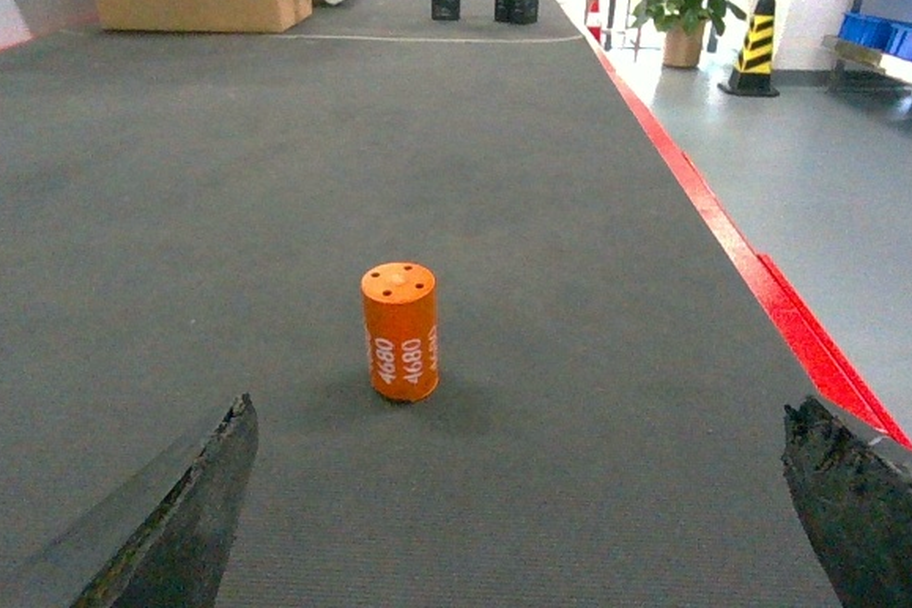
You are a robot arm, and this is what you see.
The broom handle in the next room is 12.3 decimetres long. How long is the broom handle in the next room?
The broom handle is 12.3 decimetres long.
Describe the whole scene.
A small orange cylinder stands upright on a wide dark grey surface, with dark gripper fingers showing at the lower left and right. A red strip runs along the right edge of the surface. In the background there are a cardboard box, some small black objects, a potted plant, a striped cone and blue bins.
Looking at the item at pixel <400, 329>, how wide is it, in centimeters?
4.2 cm
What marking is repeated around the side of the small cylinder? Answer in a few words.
The number 4680 in white
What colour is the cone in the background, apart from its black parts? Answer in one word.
Yellow
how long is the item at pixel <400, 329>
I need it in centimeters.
8.8 cm
